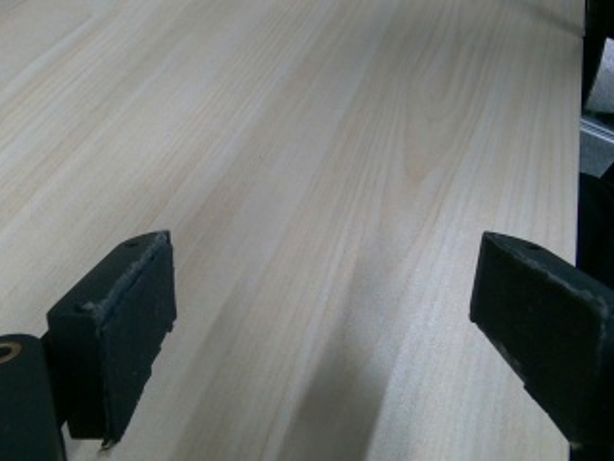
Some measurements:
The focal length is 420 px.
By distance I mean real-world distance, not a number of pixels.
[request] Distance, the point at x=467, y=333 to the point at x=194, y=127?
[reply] The real-world distance between the point at x=467, y=333 and the point at x=194, y=127 is approximately 12.3 centimeters.
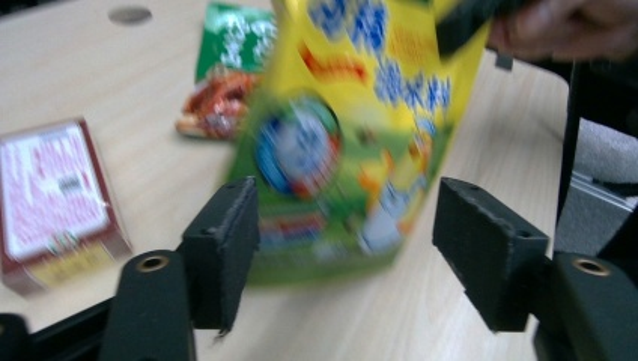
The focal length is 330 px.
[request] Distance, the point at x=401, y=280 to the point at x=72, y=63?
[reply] The real-world distance between the point at x=401, y=280 and the point at x=72, y=63 is approximately 37.4 centimeters.
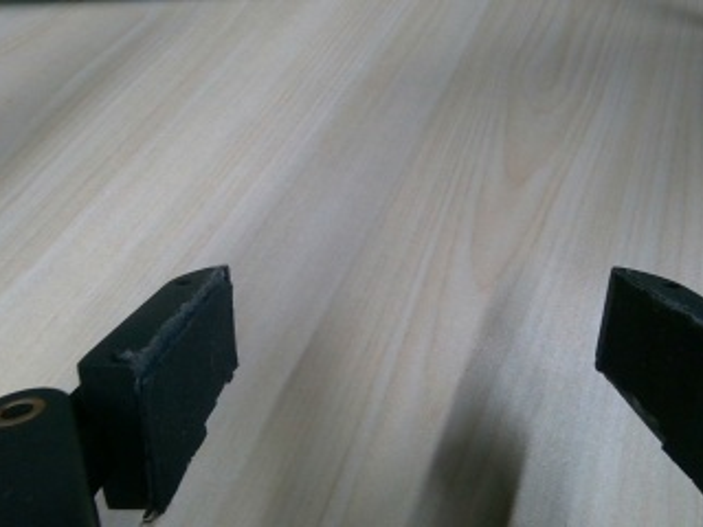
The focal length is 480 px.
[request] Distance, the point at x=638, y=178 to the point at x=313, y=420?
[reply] The real-world distance between the point at x=638, y=178 and the point at x=313, y=420 is approximately 13.6 centimeters.
